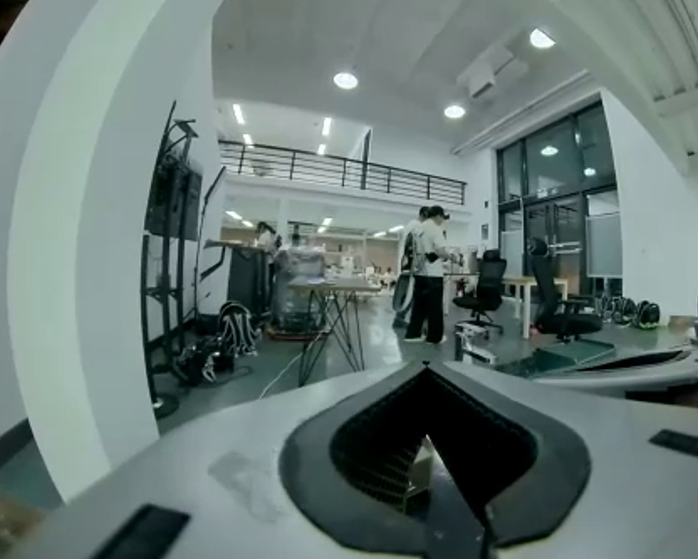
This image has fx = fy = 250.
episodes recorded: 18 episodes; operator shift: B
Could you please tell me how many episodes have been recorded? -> 18 episodes
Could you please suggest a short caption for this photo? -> Wide-angle view of a bright indoor workspace
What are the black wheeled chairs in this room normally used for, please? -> Sitting at a desk
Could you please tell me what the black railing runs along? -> The black railing runs along the edge of the upper level.
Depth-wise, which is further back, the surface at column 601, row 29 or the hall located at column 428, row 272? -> hall located at column 428, row 272
